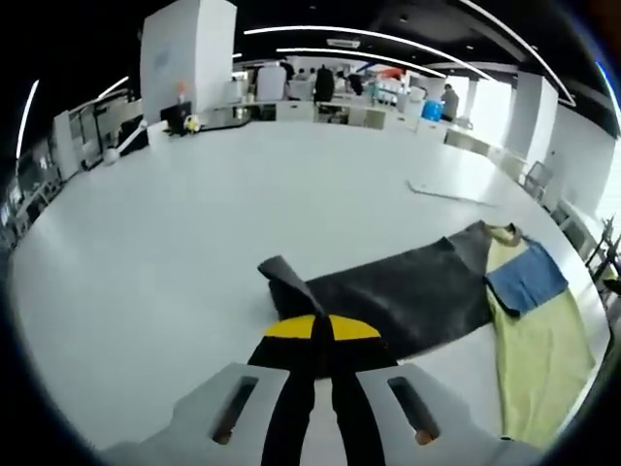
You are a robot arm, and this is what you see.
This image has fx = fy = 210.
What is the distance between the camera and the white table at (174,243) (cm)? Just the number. 23.4
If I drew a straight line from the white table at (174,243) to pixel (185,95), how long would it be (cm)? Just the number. 252.4
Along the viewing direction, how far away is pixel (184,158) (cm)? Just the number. 48.9
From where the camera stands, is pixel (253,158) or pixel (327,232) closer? pixel (327,232)
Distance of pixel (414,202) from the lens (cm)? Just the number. 35.5
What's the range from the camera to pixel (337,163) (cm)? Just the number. 46.4
